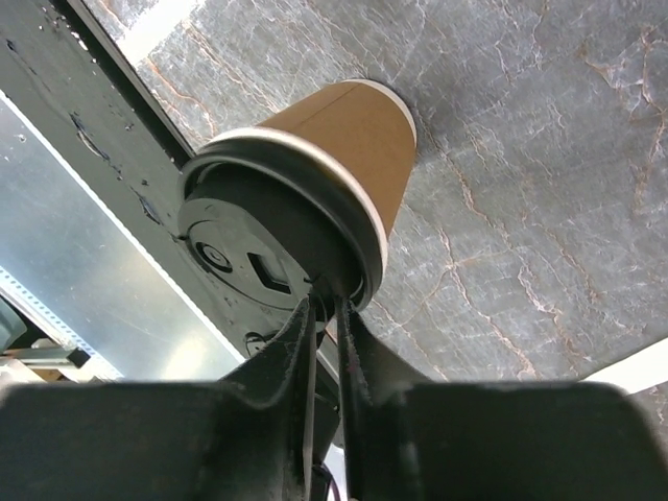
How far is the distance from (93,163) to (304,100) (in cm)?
24.8

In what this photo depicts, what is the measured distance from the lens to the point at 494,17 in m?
0.170

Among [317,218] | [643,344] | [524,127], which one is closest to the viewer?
[317,218]

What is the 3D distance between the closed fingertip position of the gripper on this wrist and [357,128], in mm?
71

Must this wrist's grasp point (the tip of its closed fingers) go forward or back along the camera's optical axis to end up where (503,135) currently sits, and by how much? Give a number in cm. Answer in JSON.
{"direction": "forward", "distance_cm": 5.1}

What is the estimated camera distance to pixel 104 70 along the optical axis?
0.904 ft

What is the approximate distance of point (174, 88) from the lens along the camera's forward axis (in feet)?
0.856

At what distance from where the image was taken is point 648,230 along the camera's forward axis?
0.201 meters

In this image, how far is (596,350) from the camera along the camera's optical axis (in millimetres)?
263

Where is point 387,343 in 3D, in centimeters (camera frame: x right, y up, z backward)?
(4.7, -7.8, -34.6)

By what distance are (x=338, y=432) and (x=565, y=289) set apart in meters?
0.310

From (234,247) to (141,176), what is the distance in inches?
8.66

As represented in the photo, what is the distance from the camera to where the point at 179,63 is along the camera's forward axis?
247 mm

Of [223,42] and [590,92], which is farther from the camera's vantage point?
[223,42]

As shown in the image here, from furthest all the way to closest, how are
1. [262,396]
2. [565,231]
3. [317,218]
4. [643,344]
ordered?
1. [643,344]
2. [565,231]
3. [317,218]
4. [262,396]

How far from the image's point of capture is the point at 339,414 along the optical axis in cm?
42.3

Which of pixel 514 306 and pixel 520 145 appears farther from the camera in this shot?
pixel 514 306

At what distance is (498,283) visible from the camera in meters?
0.259

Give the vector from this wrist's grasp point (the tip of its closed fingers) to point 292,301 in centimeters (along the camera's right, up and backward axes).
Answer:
(-1.3, 0.1, -1.0)

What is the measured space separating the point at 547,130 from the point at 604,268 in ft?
0.293

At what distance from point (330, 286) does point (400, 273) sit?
0.153 metres

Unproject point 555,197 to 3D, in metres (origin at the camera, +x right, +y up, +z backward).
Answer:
(0.116, 0.028, -0.210)

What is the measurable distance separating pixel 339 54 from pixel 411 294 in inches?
6.63

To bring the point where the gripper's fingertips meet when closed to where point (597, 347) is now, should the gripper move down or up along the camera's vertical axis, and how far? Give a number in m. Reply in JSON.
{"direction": "down", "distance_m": 0.041}

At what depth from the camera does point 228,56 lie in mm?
231

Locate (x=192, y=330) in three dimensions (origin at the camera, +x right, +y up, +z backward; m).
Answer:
(-0.162, -0.092, -0.474)

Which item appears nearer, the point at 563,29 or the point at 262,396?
the point at 262,396
